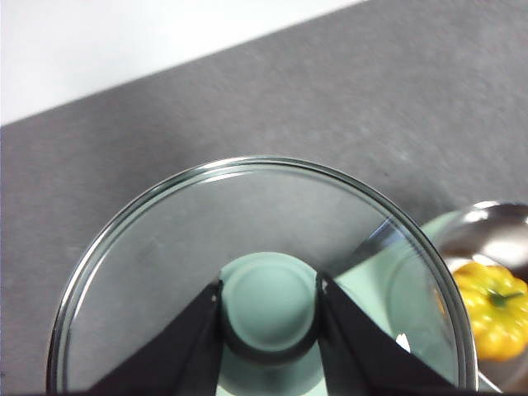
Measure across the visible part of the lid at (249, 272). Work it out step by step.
Real span ~ 15.1 cm
Edges: (73, 274), (448, 271)
Span in the image = sqrt((448 - 73)**2 + (274 - 271)**2) = 375 px
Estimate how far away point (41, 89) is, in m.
0.45
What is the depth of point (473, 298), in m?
0.30
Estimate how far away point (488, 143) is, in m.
0.52
